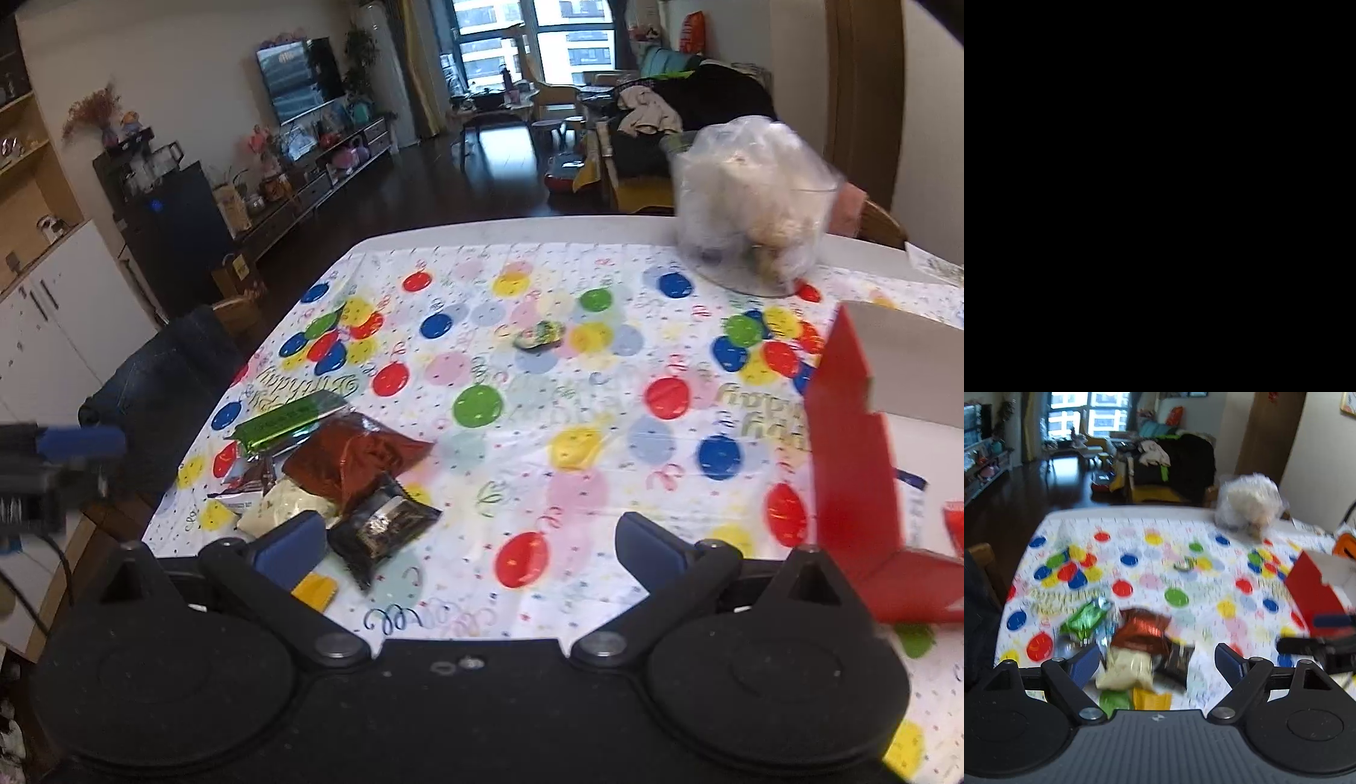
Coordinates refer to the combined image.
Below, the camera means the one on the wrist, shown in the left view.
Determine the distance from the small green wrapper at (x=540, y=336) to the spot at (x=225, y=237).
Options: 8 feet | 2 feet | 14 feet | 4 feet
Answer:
8 feet
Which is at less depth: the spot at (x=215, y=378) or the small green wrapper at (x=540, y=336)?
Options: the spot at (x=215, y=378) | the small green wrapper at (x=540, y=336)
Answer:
the small green wrapper at (x=540, y=336)
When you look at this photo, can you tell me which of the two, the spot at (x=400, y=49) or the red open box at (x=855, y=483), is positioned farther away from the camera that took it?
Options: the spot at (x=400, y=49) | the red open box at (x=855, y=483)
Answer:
the spot at (x=400, y=49)
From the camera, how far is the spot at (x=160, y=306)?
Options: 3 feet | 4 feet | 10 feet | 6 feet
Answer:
6 feet
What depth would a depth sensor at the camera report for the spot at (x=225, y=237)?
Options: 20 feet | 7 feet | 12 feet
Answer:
7 feet
